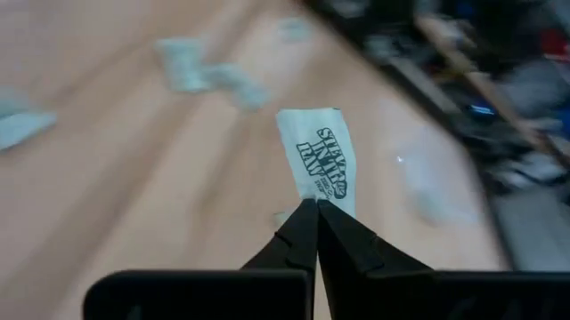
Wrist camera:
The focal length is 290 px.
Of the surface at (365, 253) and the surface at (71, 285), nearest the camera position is the surface at (365, 253).
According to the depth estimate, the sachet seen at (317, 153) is 125 millimetres from the camera.
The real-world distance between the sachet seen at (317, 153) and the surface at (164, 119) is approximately 154 millimetres.
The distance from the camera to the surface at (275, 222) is 243 millimetres.
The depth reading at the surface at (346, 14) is 558 millimetres.
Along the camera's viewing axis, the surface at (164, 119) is 228 millimetres out.
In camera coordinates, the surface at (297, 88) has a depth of 372 millimetres.
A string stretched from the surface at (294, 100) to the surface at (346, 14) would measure 311 millimetres.
